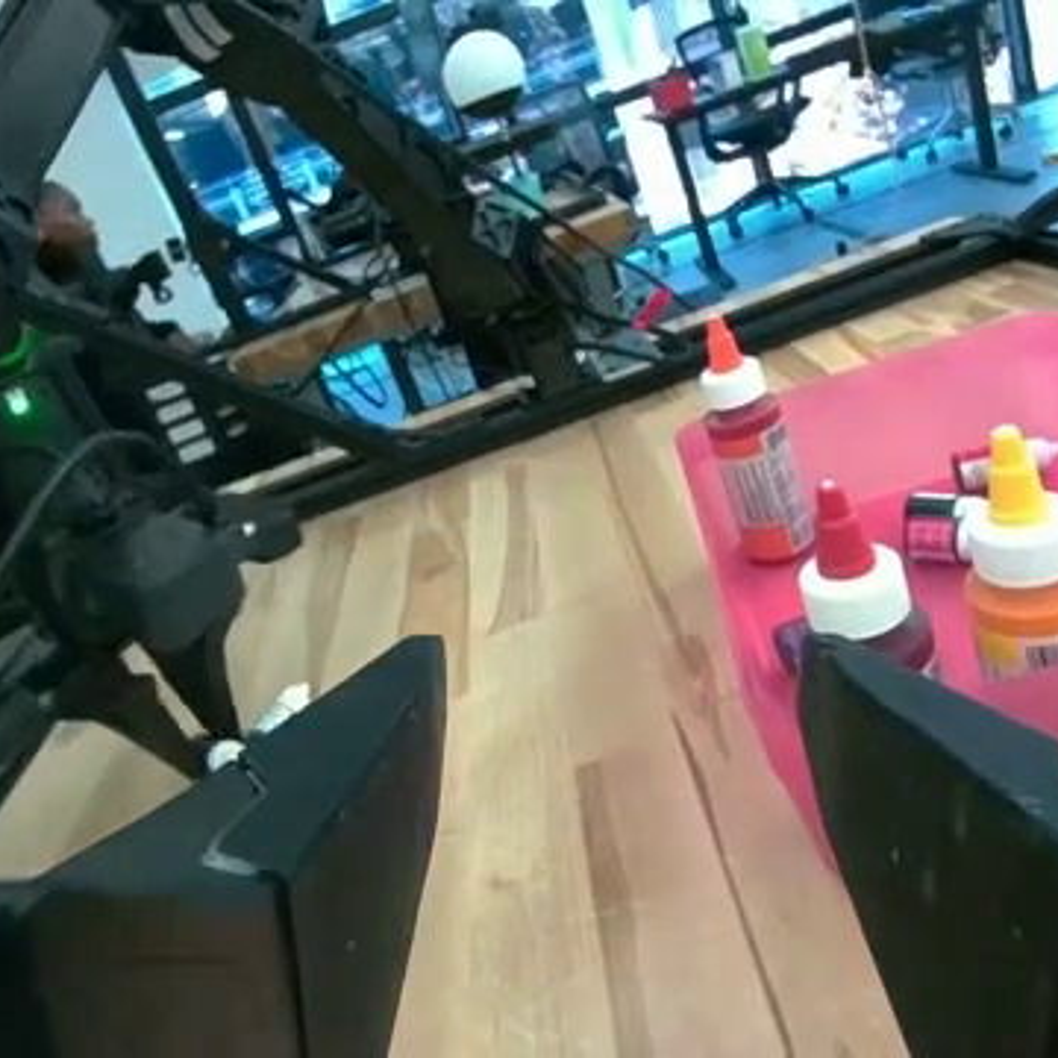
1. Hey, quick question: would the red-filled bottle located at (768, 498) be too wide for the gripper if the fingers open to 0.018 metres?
Yep.
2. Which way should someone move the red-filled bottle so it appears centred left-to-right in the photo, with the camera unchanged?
left
